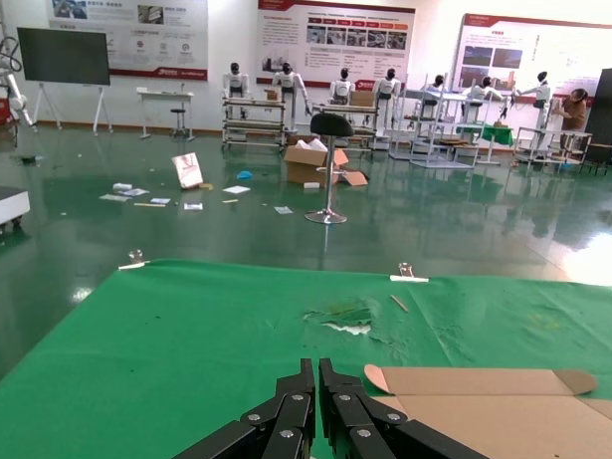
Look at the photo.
camera range to point 301,102 ... 525 cm.
point 248,361 camera range ... 55 cm.
point 611,259 depth estimate ... 274 cm.
depth diff point 282,141 - point 451,221 ... 200 cm.
distance from camera to point 419,174 ... 469 cm.
